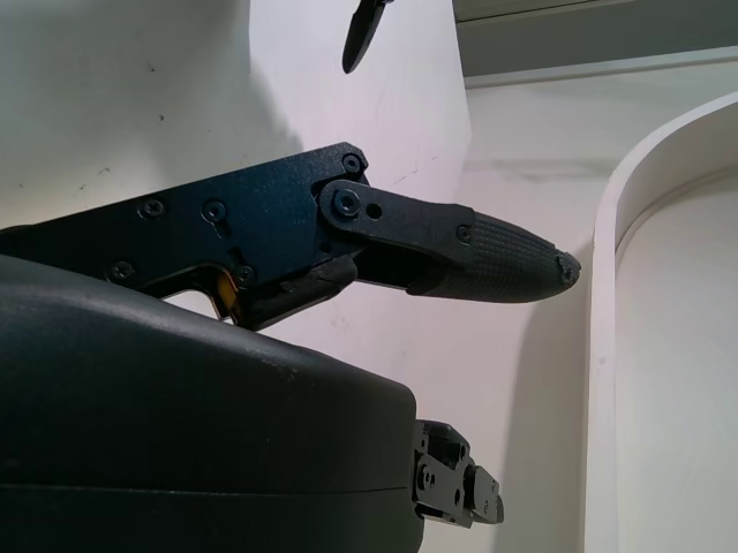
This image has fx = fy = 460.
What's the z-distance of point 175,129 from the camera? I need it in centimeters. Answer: 26.2
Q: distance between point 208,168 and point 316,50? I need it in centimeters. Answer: 17.7
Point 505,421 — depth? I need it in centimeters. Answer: 79.4
